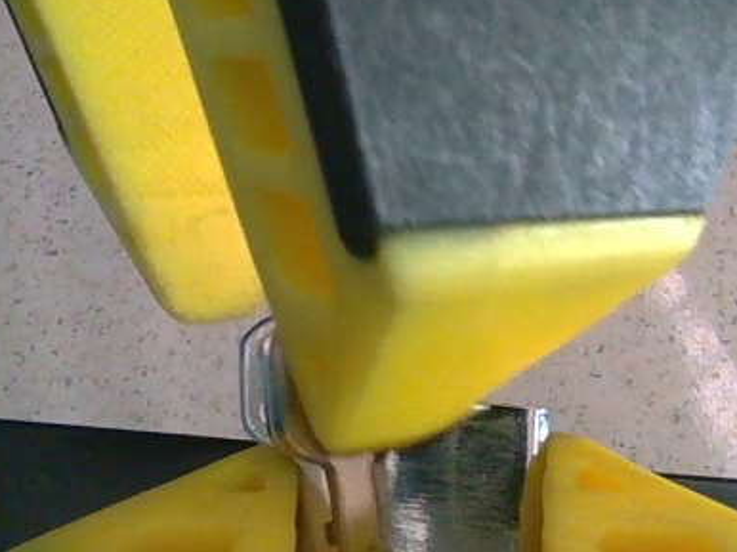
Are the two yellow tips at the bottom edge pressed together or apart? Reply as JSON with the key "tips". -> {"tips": "apart"}
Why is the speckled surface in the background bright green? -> The speckled surface isn't green; it's a pale pinkish beige.
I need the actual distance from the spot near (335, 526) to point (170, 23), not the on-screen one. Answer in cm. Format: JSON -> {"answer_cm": 6.6}
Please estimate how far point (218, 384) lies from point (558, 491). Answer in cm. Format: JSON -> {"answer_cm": 24.8}
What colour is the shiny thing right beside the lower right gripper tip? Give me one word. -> Silver
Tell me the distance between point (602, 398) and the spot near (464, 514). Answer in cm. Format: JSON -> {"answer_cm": 22.9}
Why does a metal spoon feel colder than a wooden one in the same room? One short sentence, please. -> Metal conducts heat away from your hand faster than wood does.
